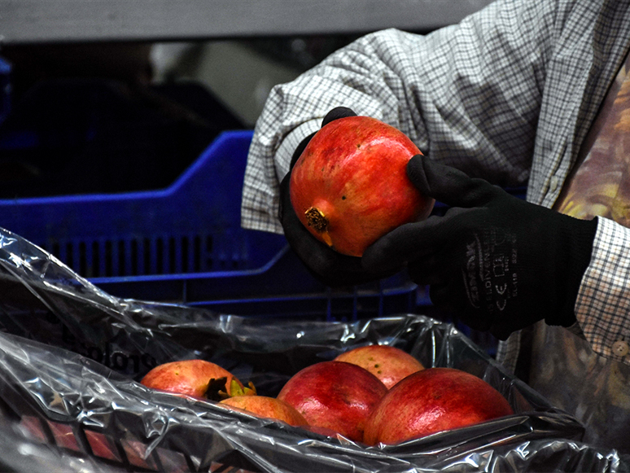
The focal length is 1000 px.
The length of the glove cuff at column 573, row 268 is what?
The true length of the glove cuff at column 573, row 268, not its pixel size, is 85 mm.
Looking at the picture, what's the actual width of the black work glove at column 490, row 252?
A grasp on the black work glove at column 490, row 252 requires a jaw opening of about 107 mm.
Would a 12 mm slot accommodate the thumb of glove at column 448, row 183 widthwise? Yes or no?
no
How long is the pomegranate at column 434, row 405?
The maximum extent of the pomegranate at column 434, row 405 is roughly 109 mm.
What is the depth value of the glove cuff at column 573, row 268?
As far as I can tell, the glove cuff at column 573, row 268 is 789 mm from the camera.
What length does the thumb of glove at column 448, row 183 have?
Based on the photo, the length of the thumb of glove at column 448, row 183 is estimated at 71 mm.
